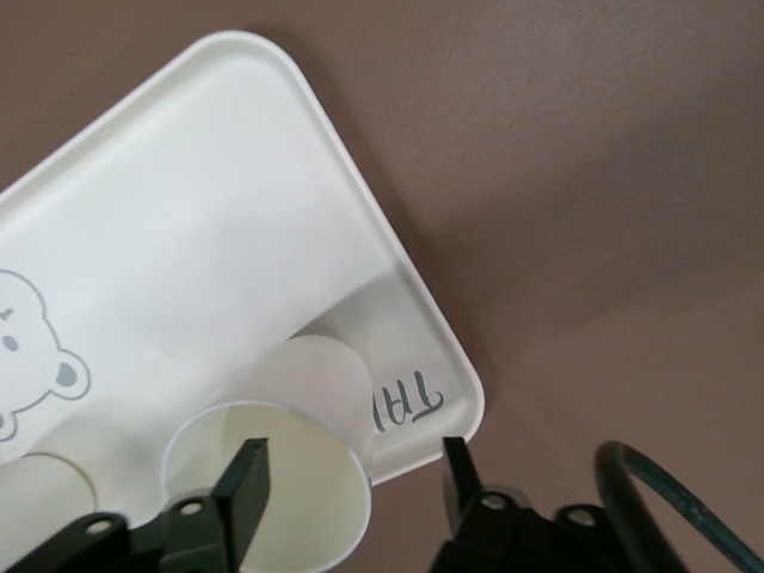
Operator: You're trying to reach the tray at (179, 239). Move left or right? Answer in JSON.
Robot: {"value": "left"}
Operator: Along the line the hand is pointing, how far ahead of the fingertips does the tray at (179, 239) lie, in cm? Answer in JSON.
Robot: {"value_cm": 7.4}
